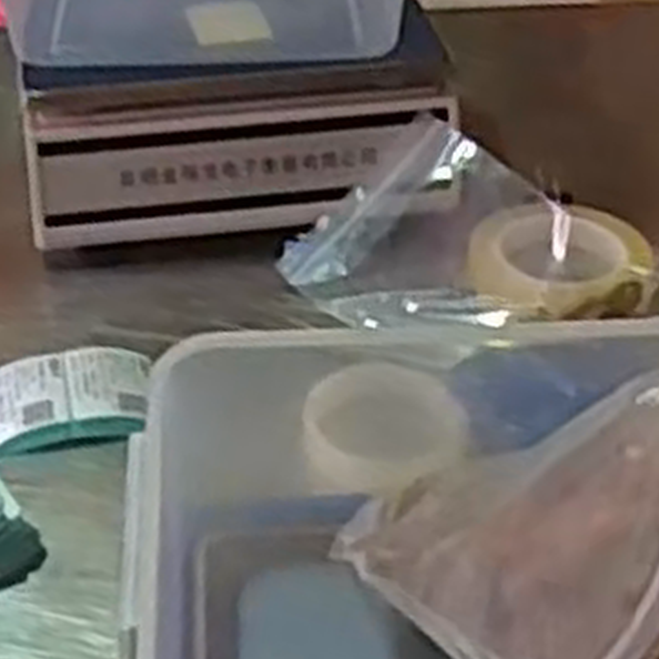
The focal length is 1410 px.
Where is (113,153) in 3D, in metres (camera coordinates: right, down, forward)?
(-0.135, -0.110, 0.876)

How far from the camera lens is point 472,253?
2.906ft

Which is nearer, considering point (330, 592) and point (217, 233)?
point (330, 592)

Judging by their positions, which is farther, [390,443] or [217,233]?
[217,233]

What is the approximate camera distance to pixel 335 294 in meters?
0.865

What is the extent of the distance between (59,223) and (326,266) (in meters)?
0.170

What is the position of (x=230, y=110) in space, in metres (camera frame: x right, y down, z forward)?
(-0.063, -0.140, 0.893)

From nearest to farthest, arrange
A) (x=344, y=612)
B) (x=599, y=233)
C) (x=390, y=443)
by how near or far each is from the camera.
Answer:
(x=344, y=612) → (x=390, y=443) → (x=599, y=233)

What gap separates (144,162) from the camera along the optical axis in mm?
876

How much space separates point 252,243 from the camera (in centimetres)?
92.5

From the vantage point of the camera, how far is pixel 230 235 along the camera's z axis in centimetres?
92.6

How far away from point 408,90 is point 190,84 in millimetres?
142

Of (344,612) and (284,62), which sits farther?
(284,62)

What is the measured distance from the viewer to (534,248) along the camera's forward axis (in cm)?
86.7

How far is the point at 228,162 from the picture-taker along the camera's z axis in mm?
892

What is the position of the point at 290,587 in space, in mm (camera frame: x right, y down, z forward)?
(-15, 95, 530)

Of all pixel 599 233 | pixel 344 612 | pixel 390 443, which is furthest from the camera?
pixel 599 233

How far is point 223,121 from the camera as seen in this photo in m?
0.892

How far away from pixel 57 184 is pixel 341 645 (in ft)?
1.463

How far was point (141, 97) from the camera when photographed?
0.886 meters

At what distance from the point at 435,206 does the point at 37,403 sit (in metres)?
0.278

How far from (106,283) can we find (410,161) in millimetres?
215

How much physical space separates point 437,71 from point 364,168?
0.261 feet
